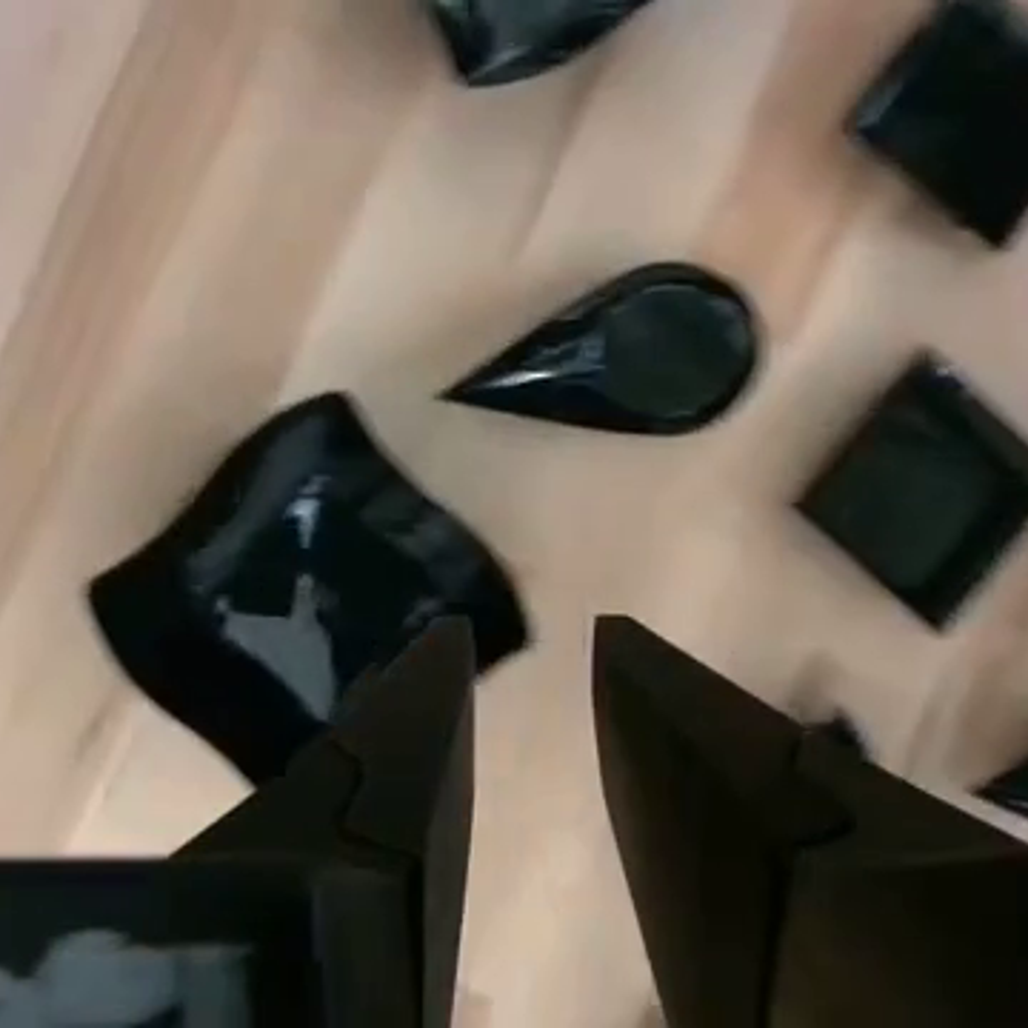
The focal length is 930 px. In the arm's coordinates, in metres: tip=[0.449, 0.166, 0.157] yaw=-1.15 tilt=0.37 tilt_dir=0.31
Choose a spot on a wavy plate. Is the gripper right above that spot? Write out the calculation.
Wavy plate: pixel (304, 583)
Going straight down, the gripper lands at: (484, 592)
Error right in the image ≈ -0.045 m
Error up in the image ≈ 0.003 m
Image right, in the arm's axes = (cos(yaw), sin(yaw)) = (cos(-1.15), sin(-1.15)) = (0.408, -0.913)
Image up, in the arm's axes = (-sin(yaw), cos(yaw)) = (0.913, 0.408)
Move = error right * image right + error up * image up = -0.045 * (0.408, -0.913) + 0.003 * (0.913, 0.408) = (-0.016, 0.042) m
Target = tip + move = (0.449, 0.166) + (-0.016, 0.042) = (0.433, 0.208) m
Distance to move = sqrt((-0.016)^2 + 0.042^2) = 0.045 m
Lined up (within 0.02 m)? 0.045 >= 0.02, so no
